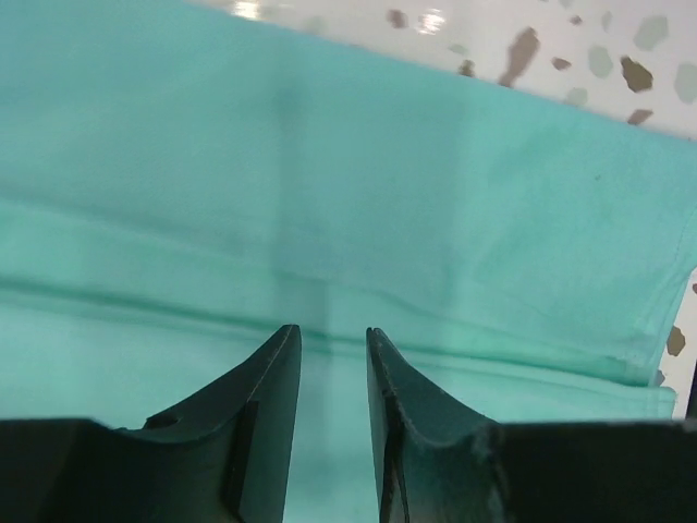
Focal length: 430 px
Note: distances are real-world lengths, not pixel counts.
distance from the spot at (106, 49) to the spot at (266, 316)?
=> 13 centimetres
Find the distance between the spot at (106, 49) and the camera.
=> 17 centimetres
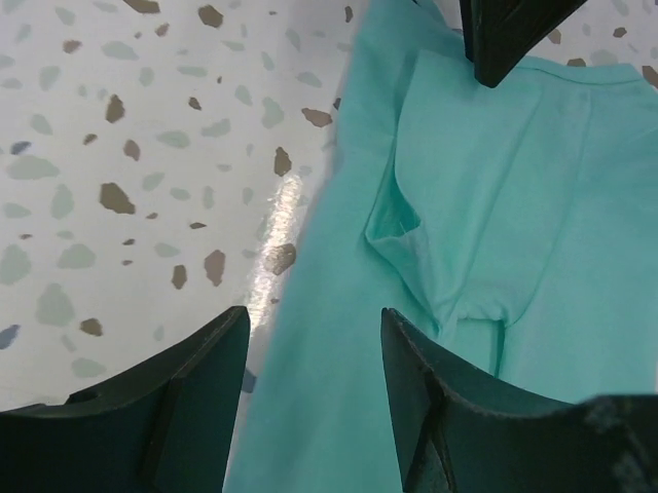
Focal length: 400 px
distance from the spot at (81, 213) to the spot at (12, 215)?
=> 4 centimetres
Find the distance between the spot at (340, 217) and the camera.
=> 25 centimetres
